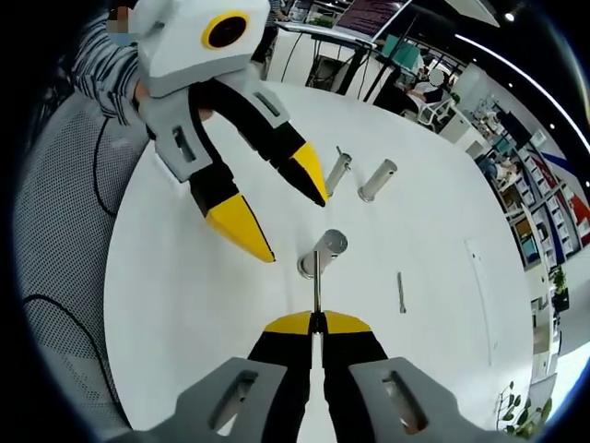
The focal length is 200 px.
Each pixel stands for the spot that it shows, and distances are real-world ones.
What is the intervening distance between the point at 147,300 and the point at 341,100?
545 mm

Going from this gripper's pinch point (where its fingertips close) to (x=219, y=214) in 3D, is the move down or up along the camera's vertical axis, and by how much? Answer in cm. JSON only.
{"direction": "up", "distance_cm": 6.8}

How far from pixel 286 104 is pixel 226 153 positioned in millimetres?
189

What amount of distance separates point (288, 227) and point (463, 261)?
12.76 inches

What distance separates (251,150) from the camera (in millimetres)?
245

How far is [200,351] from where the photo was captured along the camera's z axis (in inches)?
4.86

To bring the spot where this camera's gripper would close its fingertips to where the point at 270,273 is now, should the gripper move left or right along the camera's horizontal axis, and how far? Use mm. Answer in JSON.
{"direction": "left", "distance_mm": 38}

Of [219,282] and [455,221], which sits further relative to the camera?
[455,221]

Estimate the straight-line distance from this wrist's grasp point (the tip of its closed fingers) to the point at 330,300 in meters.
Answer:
0.059

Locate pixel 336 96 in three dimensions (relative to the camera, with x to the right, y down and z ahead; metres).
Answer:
(0.075, -0.337, 0.426)

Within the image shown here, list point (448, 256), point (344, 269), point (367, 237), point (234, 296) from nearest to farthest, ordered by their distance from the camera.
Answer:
point (234, 296) → point (344, 269) → point (367, 237) → point (448, 256)

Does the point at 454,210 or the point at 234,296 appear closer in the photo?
the point at 234,296

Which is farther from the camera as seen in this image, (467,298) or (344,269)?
(467,298)

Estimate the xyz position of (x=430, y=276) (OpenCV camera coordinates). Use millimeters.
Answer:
(177, 72, 233)

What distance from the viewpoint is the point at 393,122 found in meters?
0.457

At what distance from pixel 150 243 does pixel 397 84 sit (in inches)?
100.87

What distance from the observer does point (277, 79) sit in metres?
1.530

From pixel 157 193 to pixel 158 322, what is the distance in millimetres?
143

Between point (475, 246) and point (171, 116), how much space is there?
0.519m

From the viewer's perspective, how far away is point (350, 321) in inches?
3.65

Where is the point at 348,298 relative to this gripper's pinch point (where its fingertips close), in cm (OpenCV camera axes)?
(3.7, 1.2, 6.1)

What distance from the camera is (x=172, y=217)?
17.2cm

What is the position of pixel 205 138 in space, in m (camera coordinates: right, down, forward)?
(-0.059, -0.050, 0.093)

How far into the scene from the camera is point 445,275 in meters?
0.243

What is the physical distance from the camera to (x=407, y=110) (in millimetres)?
1746

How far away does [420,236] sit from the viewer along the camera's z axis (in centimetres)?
26.3

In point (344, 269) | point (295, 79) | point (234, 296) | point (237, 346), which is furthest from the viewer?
point (295, 79)
